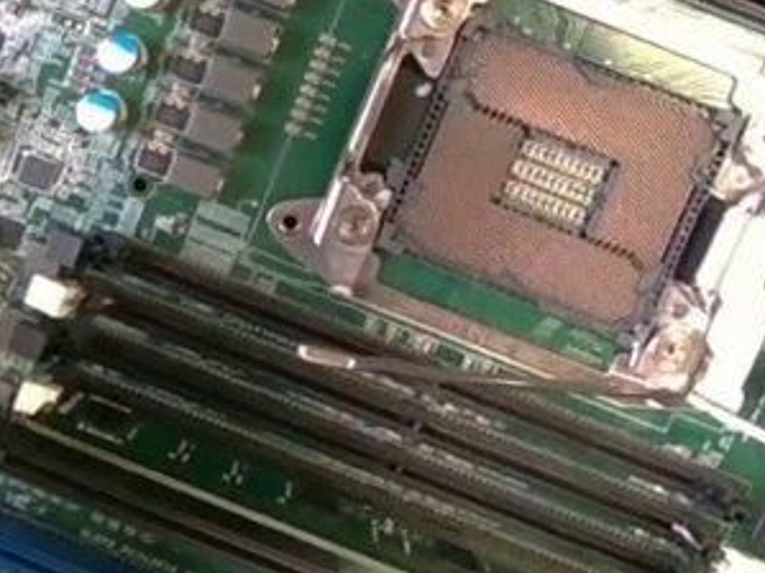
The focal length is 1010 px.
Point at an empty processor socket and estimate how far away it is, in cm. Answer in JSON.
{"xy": [543, 159], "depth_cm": 20.8}
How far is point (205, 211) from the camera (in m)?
0.21
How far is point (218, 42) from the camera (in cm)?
21.0
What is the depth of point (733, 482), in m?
0.21
